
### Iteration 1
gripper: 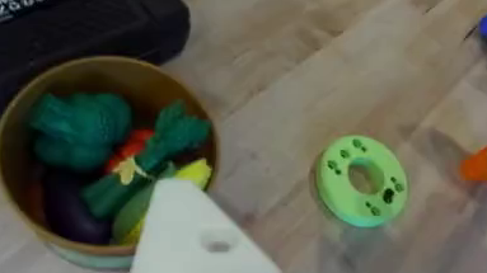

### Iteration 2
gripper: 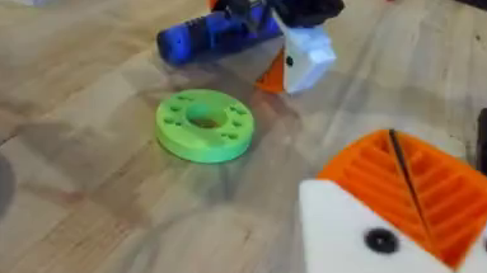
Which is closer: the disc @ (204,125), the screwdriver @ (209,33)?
The disc
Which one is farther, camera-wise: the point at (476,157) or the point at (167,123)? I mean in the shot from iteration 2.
The point at (476,157)
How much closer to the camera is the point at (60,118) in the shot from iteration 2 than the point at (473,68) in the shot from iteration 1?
139 mm
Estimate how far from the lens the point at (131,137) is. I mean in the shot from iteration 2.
About 415 mm
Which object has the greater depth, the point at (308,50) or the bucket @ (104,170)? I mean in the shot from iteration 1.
The point at (308,50)
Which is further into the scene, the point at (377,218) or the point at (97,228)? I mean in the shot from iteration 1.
The point at (377,218)
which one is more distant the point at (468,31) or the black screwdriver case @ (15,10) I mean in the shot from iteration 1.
The point at (468,31)
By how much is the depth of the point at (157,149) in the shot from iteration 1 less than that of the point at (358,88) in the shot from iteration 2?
232 mm
